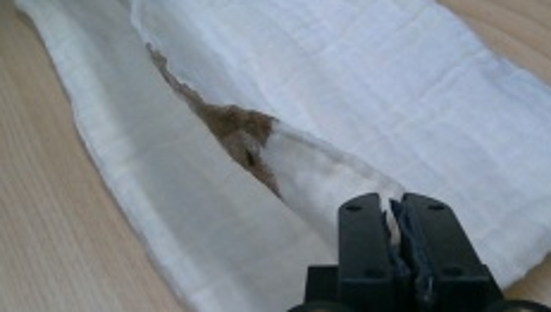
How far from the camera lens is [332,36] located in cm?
22.8

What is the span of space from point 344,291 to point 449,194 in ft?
0.342

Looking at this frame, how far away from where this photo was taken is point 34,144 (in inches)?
9.01

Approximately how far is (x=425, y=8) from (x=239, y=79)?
8.4 centimetres

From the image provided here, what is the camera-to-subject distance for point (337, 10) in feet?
0.777

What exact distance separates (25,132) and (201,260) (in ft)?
0.370

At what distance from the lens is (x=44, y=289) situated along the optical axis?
180 millimetres

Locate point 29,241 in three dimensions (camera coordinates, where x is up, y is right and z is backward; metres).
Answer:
(-0.031, -0.086, -0.195)

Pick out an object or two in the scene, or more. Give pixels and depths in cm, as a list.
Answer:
- cloth (344, 46): 22.3 cm

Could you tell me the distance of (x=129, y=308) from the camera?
0.168 meters

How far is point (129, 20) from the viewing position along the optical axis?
0.885 feet

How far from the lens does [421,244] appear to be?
8.3 cm

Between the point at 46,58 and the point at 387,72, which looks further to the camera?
the point at 46,58

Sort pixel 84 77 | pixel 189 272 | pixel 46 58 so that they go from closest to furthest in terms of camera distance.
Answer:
pixel 189 272
pixel 84 77
pixel 46 58

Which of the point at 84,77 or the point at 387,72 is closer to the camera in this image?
the point at 387,72

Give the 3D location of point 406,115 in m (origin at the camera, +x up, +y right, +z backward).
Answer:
(0.015, 0.050, -0.192)

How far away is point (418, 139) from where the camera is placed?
0.603 feet

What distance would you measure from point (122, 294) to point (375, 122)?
0.106 metres
